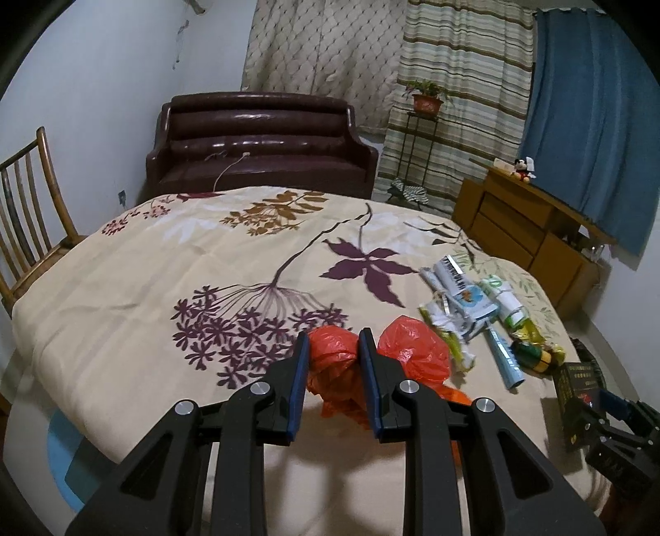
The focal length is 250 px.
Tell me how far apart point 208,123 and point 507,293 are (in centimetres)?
241.0

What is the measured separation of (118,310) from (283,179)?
70.19 inches

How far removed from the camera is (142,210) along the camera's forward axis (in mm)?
365

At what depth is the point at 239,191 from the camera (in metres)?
0.54

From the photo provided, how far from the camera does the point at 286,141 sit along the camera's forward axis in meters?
2.06

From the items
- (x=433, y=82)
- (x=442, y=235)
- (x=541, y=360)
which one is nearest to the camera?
(x=541, y=360)

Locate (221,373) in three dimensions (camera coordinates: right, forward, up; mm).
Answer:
(-86, 171, -74)

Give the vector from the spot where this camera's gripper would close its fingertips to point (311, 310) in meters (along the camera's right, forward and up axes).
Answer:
(-0.021, 0.111, 0.003)

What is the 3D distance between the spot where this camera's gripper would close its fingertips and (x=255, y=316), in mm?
116

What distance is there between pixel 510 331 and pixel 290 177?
184.3cm

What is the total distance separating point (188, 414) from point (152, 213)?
1.446 feet

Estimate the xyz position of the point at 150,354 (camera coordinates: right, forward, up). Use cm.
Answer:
(-15.5, 16.6, -6.6)

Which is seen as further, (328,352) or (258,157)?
(258,157)

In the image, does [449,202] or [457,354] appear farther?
[449,202]

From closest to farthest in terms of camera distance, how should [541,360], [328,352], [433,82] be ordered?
[328,352]
[541,360]
[433,82]

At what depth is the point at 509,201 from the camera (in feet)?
4.65

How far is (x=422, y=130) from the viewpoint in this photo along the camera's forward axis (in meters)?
2.03

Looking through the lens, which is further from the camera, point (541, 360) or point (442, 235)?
point (442, 235)

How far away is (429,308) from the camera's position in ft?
0.83

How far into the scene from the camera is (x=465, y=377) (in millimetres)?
195

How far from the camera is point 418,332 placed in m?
0.14

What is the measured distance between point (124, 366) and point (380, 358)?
0.673 feet

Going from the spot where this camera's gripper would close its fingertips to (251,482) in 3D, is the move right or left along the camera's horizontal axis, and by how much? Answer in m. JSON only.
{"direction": "left", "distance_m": 0.019}

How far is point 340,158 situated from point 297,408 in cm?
249.2

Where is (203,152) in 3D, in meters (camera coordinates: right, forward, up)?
(-1.101, 1.756, 1.059)

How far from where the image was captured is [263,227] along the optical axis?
36.3cm

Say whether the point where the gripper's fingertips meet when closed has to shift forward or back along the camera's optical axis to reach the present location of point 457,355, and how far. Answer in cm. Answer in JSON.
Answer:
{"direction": "forward", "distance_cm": 6.1}
